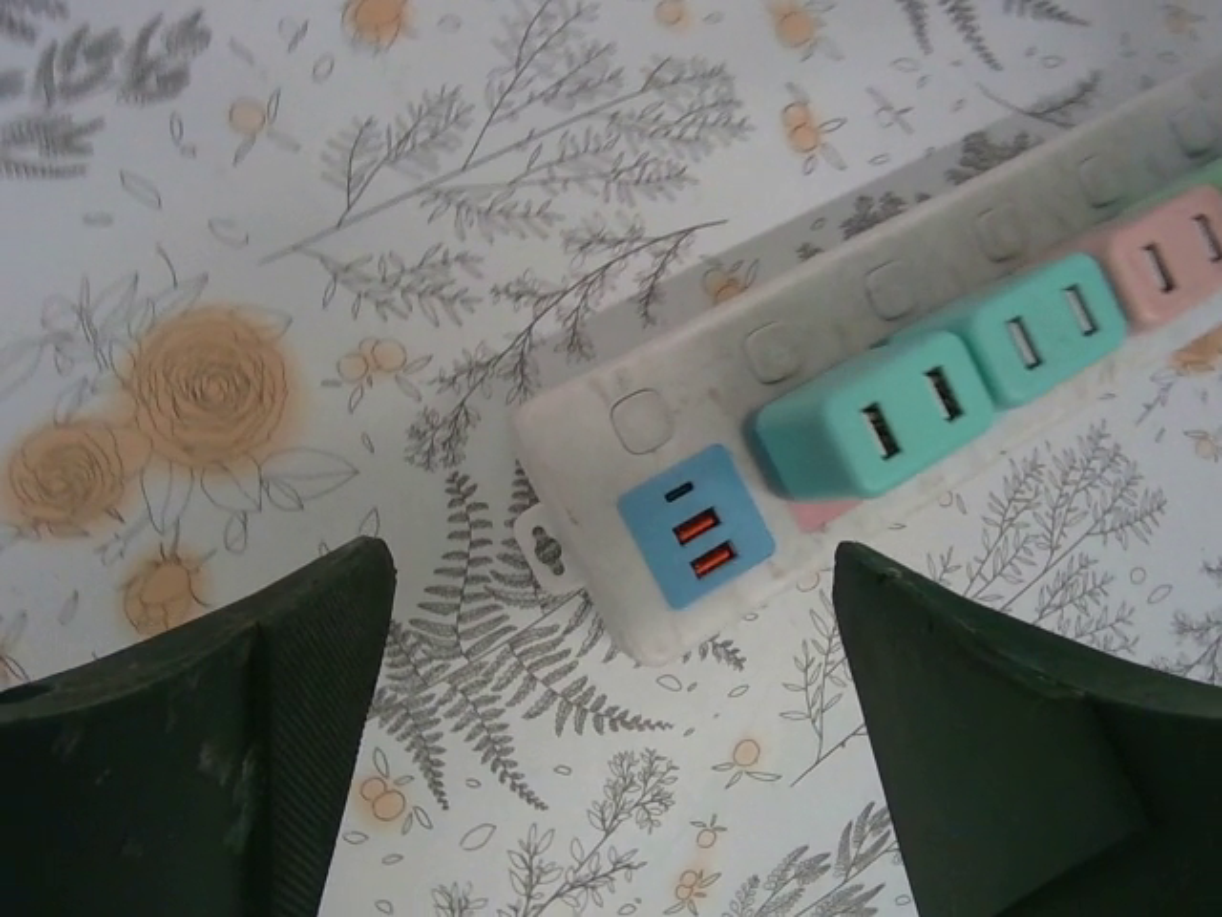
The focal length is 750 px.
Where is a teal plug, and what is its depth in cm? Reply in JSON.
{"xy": [1045, 323], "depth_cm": 17.0}
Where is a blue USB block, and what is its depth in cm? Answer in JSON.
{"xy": [694, 520], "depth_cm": 19.8}
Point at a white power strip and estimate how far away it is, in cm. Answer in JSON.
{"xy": [676, 396], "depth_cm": 19.9}
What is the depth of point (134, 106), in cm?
20.3
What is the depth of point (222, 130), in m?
0.207
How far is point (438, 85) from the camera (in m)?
0.220
